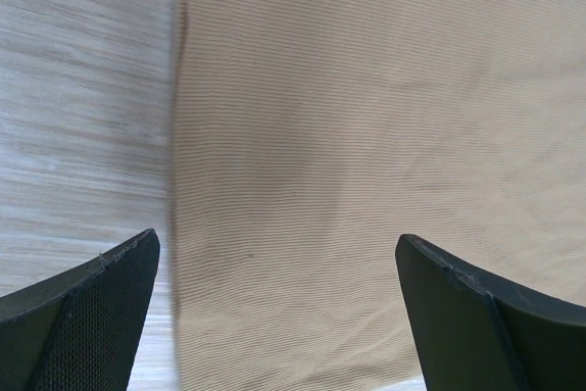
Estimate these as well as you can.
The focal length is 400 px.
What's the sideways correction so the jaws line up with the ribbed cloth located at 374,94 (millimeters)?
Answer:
right by 44 millimeters
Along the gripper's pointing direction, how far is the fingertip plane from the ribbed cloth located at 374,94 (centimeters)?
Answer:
about 7.4 centimeters
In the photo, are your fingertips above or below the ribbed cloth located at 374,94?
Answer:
below
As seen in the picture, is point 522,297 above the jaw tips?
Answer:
no
